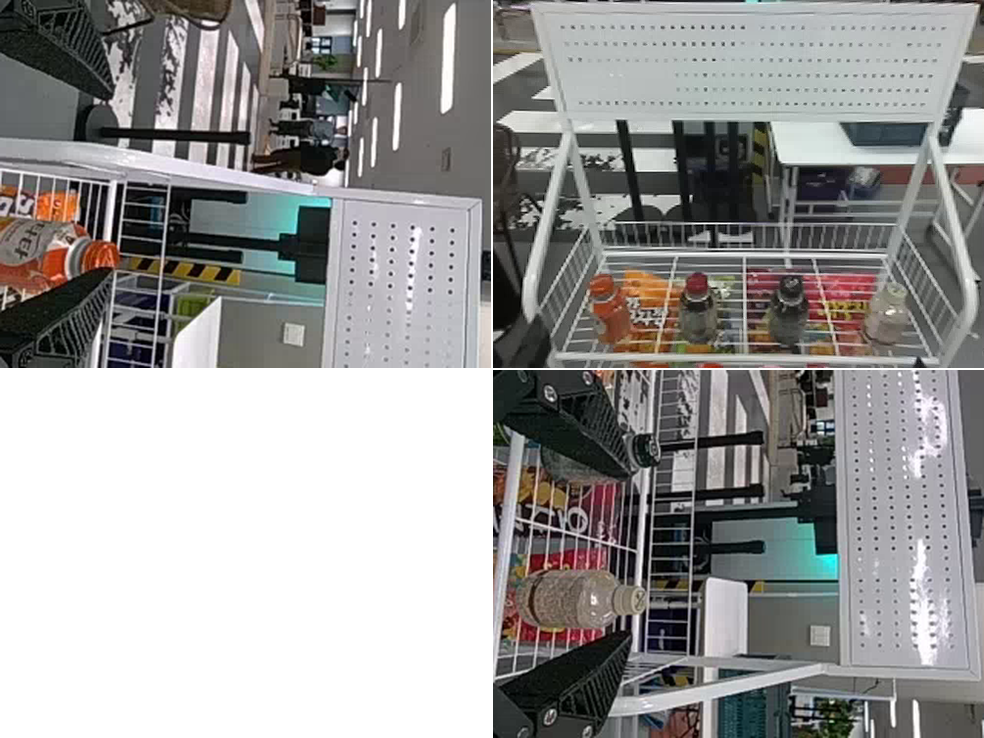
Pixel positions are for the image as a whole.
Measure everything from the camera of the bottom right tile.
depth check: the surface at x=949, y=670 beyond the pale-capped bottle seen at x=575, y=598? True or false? True.
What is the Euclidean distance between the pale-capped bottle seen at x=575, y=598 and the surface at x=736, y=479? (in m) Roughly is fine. 4.21
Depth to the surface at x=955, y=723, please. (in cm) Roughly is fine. 325
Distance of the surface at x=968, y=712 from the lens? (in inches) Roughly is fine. 127
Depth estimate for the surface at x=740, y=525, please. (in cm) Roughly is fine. 239
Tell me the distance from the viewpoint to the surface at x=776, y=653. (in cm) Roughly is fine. 215
